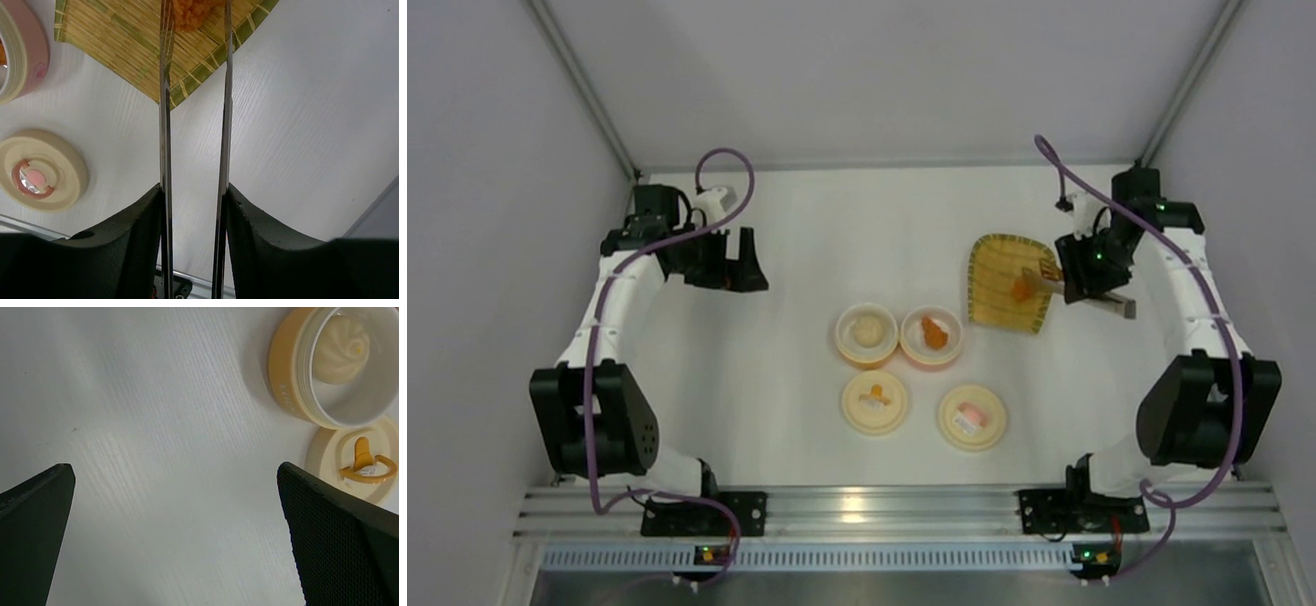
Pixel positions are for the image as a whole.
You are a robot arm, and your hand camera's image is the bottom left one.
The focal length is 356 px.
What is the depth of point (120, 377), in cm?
27.8
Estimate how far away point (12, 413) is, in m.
0.256
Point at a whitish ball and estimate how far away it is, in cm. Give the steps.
Location: (343, 348)
Endpoints: (336, 384), (349, 317)
Size in pixels = sqrt((349 - 336)^2 + (384 - 317)^2) = 68 px
Real size ≈ 5.7 cm
Distance from the camera = focal length * real size / size in pixels = 356 * 5.7 / 68 = 29.8 cm
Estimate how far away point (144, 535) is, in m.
0.311
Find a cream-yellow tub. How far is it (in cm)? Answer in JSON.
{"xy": [292, 352], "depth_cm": 28.4}
